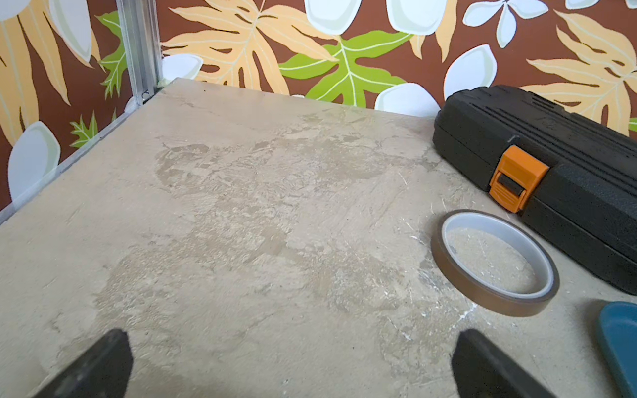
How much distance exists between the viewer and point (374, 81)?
1.595 ft

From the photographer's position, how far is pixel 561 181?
11.77 inches

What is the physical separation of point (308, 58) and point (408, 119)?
0.549 ft

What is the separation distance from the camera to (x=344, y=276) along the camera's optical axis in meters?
0.264

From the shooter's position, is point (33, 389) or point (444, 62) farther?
point (444, 62)

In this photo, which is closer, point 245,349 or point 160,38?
point 245,349

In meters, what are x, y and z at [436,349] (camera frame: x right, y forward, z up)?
(0.075, 0.233, -0.090)

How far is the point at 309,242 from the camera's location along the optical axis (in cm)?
28.4

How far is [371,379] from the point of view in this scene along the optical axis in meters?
0.212

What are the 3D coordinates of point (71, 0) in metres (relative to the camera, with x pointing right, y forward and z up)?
(-0.278, 0.333, 0.209)

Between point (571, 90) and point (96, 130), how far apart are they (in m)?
0.652

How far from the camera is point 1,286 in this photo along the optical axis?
213mm

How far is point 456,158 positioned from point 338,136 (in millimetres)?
139

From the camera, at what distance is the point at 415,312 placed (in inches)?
9.88

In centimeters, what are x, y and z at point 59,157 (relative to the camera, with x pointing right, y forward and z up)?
(-30.5, 36.4, 4.6)

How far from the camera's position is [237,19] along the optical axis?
44.5 centimetres

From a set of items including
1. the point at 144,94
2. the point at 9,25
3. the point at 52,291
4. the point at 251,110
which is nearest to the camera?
the point at 52,291

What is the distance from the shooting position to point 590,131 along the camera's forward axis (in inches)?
14.11

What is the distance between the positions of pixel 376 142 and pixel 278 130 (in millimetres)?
123

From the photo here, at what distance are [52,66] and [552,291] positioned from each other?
50.3 cm

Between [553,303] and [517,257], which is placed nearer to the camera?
[553,303]

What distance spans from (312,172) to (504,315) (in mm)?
199

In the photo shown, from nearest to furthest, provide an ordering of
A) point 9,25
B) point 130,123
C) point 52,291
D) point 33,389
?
1. point 33,389
2. point 52,291
3. point 9,25
4. point 130,123
